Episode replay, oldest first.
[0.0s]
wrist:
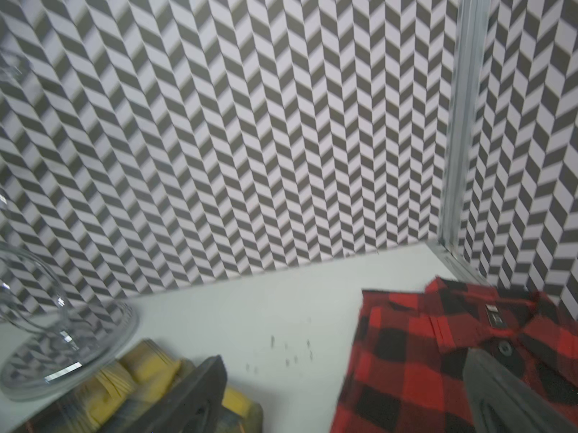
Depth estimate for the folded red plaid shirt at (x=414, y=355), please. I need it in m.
0.244 meters
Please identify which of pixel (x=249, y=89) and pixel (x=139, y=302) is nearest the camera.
Pixel (x=249, y=89)
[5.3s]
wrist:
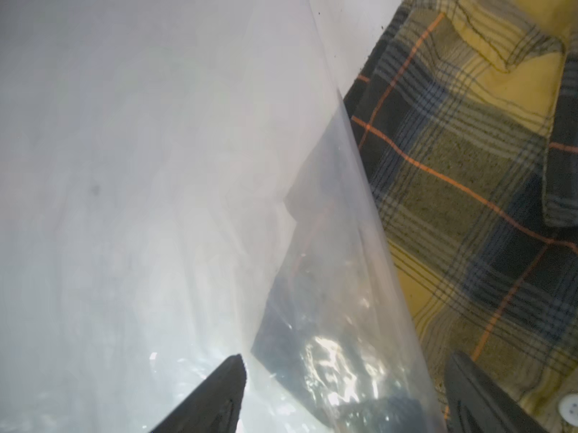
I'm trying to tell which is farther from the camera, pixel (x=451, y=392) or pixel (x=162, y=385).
Pixel (x=162, y=385)
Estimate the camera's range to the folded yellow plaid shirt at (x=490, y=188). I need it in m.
0.122 meters
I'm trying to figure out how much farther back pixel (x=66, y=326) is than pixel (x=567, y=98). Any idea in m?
0.137 meters
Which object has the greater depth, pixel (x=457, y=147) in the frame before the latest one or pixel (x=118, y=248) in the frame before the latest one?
Pixel (x=118, y=248) in the frame before the latest one
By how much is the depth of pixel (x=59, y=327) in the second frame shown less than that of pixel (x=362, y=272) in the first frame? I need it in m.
0.170 meters
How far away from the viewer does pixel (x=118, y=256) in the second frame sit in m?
0.226 meters
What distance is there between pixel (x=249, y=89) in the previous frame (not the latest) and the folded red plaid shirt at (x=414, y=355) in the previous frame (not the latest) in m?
0.399 meters
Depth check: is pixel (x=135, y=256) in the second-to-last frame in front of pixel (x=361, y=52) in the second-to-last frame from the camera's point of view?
Nope
